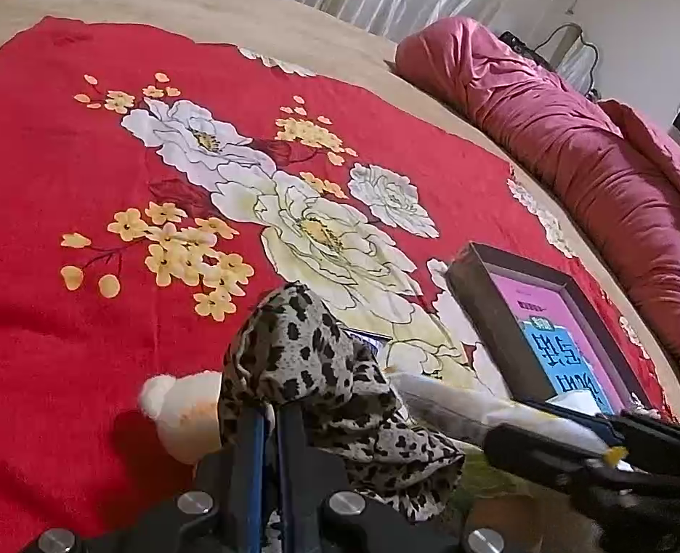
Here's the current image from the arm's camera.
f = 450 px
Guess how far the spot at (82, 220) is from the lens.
Maybe 23.2 cm.
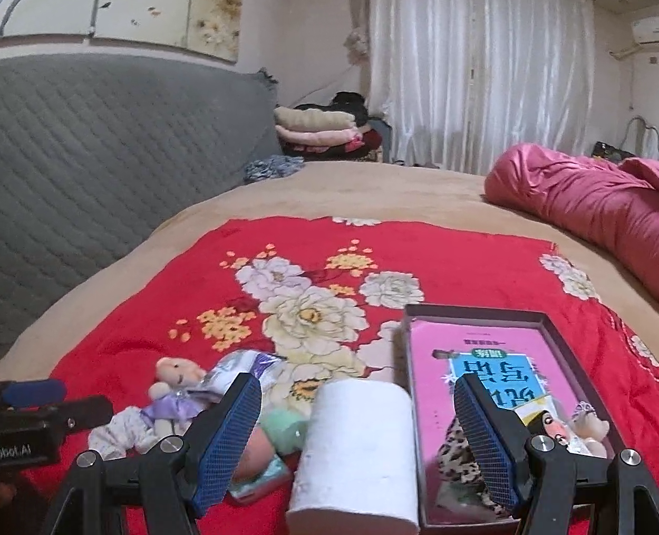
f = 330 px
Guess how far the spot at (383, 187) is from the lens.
Maybe 125.0 cm.
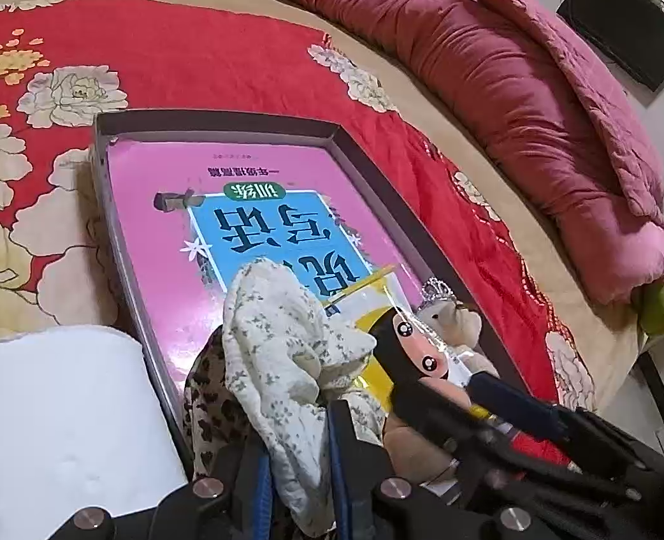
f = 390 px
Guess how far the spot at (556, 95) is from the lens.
Maybe 55.9 cm.
